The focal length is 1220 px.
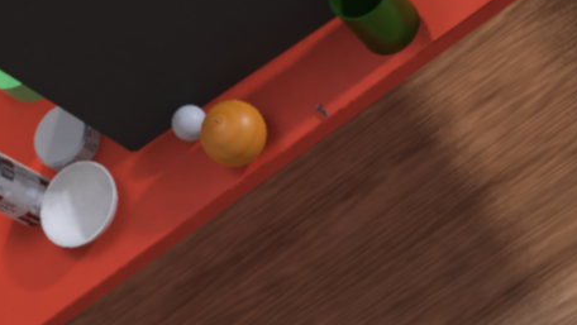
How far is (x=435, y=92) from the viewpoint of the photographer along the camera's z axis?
2291mm

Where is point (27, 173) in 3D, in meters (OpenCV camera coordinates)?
(-0.324, 0.014, 1.503)

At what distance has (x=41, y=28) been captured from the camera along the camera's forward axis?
50.35 inches

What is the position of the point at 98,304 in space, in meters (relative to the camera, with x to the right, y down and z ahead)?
(-0.390, 0.290, 2.475)

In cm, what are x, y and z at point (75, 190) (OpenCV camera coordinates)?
(-27.0, 3.5, 153.5)

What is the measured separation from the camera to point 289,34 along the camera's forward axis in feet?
4.75

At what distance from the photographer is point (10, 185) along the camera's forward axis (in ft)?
4.83

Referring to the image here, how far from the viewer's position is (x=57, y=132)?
1546mm

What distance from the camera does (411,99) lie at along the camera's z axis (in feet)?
7.58

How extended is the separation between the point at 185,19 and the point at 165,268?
3.758ft

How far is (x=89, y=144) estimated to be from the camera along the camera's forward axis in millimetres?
1532

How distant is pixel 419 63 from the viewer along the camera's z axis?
1.40m

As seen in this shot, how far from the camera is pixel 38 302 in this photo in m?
1.51
